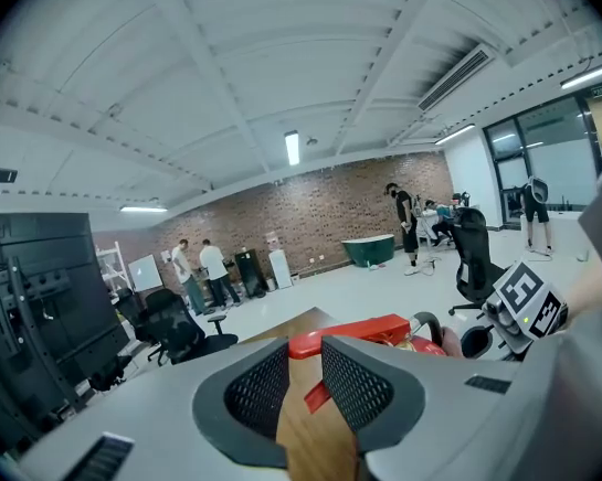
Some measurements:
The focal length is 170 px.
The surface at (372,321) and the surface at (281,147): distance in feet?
11.9 feet
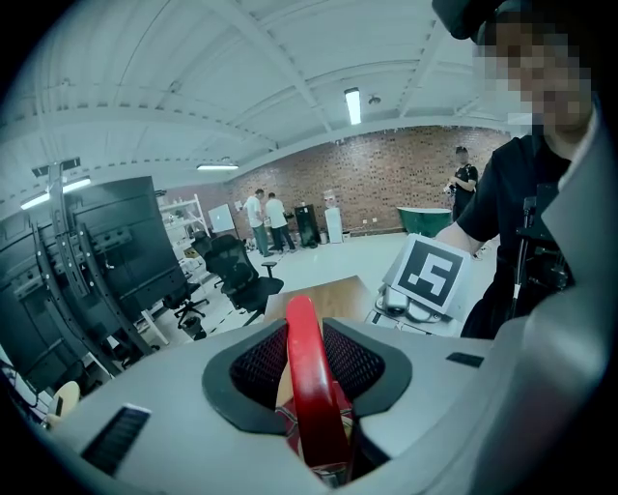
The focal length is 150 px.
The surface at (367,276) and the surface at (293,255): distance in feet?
6.3 feet
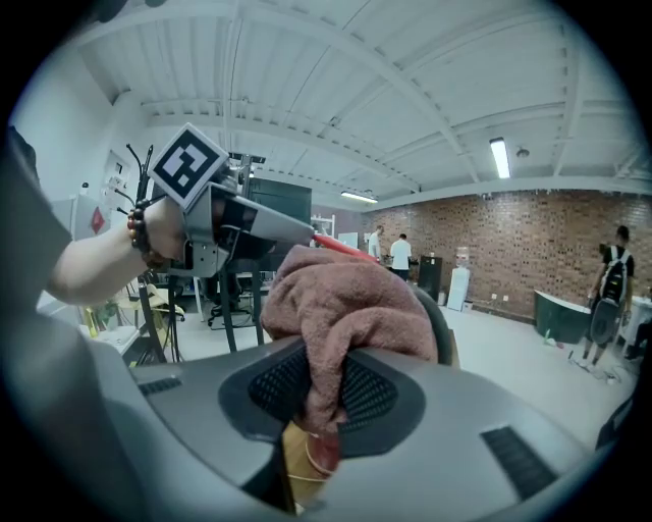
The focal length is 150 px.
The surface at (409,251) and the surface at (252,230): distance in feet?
12.1 feet
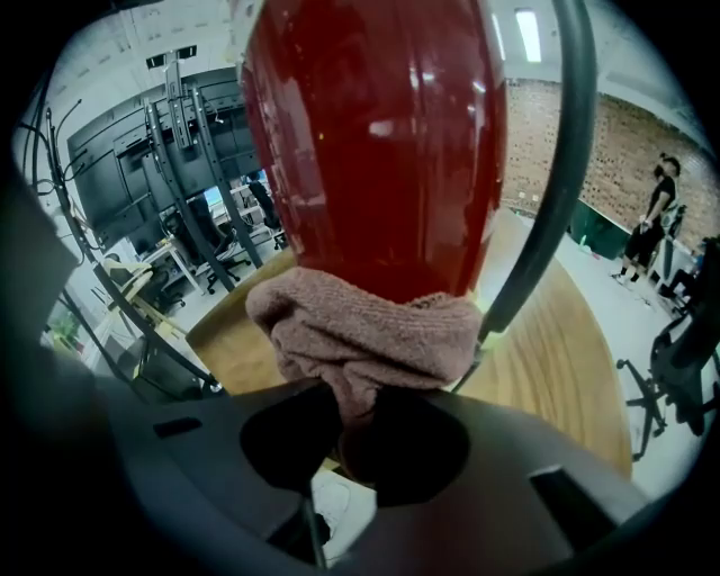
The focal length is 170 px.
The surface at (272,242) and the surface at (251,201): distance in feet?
2.5 feet
